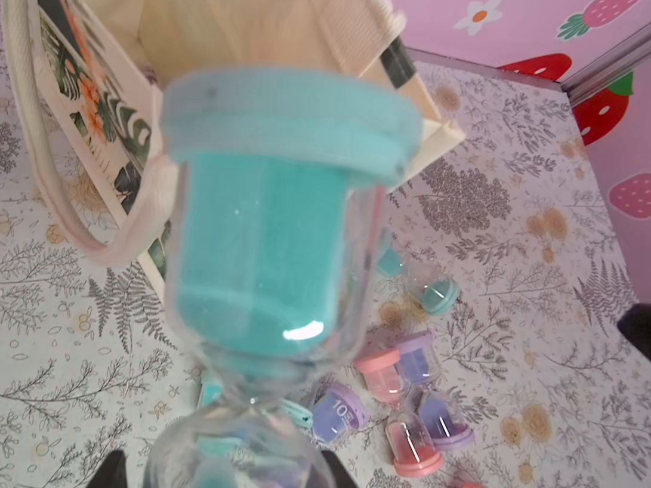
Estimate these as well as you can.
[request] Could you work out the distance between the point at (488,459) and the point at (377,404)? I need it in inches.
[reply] It comes to 5.3in.
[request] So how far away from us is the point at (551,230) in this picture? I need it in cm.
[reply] It's 63.2cm away.
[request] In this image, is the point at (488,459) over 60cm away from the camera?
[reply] nope
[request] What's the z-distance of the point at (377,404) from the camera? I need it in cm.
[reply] 42.6cm, roughly.
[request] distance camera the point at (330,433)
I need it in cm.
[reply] Roughly 36.4cm.
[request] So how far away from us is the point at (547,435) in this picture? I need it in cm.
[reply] 51.9cm.
